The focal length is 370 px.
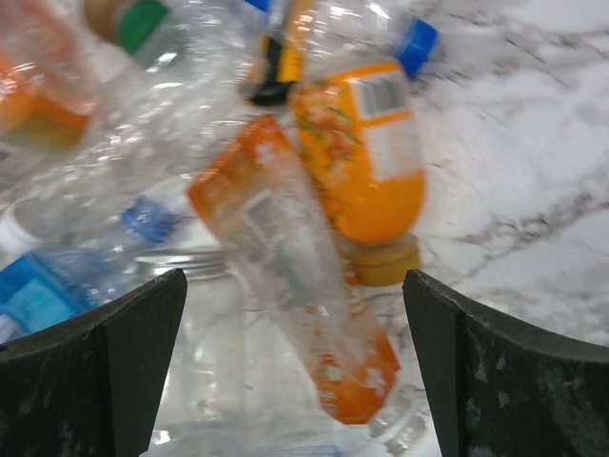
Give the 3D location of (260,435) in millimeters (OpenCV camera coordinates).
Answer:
(-33, 142, 258)

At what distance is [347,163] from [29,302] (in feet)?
0.756

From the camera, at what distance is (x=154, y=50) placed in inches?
9.23

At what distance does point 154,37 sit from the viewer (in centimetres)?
22.8

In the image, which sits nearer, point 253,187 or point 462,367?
point 462,367

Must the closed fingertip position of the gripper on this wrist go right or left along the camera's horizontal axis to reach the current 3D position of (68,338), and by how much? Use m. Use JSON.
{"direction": "left", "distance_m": 0.049}

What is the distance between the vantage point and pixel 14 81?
0.208 metres

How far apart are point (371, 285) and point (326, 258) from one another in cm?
3.5

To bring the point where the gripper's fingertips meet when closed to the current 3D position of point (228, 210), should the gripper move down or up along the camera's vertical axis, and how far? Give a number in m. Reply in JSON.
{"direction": "up", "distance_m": 0.032}

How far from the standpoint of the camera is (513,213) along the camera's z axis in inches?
9.06

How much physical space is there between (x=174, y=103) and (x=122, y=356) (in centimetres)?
21.2

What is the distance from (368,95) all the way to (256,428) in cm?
22.8

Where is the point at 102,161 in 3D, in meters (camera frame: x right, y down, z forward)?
(-0.153, -0.052, 0.275)

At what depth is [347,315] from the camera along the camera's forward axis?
195 millimetres

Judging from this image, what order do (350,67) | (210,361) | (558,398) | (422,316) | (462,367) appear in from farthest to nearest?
1. (210,361)
2. (350,67)
3. (422,316)
4. (462,367)
5. (558,398)

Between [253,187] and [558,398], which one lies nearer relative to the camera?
[558,398]

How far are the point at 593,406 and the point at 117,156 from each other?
29.6cm

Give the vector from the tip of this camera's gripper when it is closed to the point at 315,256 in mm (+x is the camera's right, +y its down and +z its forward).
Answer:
(10, -6, 44)

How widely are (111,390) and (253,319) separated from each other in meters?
0.165

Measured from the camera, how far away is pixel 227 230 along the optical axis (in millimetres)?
229

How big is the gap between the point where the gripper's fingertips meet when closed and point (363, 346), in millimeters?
68

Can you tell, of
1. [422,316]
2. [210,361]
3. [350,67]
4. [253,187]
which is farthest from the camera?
[210,361]

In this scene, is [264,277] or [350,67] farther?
[264,277]

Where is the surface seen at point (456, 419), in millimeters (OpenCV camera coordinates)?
(39, 50, 98)

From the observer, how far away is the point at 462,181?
0.770 feet

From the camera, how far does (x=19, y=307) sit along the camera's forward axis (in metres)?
0.246

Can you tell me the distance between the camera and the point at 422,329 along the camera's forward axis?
12.4 centimetres
